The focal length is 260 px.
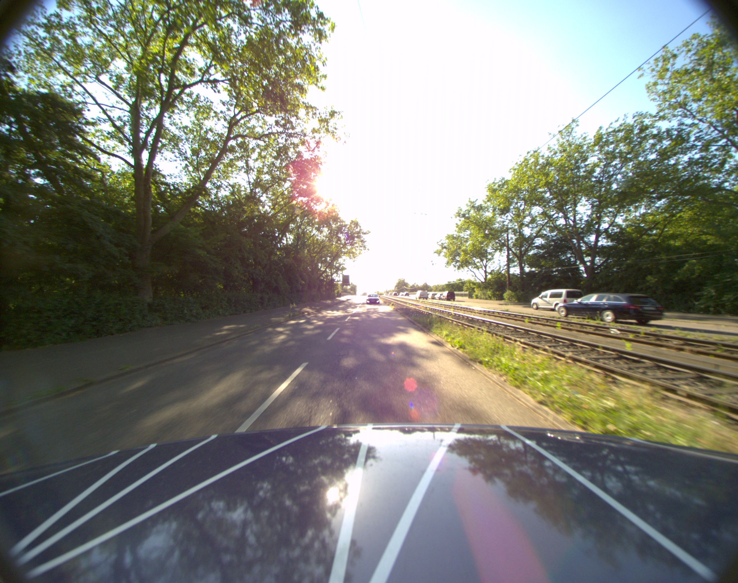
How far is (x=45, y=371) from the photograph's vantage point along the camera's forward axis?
18.6ft

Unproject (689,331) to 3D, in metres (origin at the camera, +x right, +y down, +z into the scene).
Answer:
(14.04, 1.63, 11.41)

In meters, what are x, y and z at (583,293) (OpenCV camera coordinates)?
(20.15, -0.10, 24.52)

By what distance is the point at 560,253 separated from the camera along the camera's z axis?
27738 millimetres

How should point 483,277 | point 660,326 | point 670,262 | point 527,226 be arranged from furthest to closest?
1. point 483,277
2. point 527,226
3. point 670,262
4. point 660,326

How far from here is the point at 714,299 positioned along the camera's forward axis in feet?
50.6

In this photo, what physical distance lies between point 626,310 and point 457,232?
4021 cm

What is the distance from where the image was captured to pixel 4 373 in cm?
547

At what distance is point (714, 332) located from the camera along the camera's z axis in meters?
11.4

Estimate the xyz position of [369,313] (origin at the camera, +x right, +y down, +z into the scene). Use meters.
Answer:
(-0.04, 1.47, 20.38)

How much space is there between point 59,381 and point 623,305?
62.6ft

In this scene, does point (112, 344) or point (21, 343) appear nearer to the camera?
point (21, 343)

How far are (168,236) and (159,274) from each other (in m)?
2.30

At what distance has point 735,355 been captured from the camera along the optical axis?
6072mm

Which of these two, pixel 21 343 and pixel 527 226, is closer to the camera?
pixel 21 343

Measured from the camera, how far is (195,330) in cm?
1166

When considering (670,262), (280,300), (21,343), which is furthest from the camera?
(280,300)

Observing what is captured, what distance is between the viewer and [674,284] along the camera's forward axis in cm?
1794

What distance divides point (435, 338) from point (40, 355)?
441 inches

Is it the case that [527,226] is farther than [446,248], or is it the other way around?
[446,248]

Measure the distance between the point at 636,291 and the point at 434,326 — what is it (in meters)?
21.5

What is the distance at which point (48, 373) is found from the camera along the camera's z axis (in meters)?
5.54

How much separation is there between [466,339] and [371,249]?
38.3 m
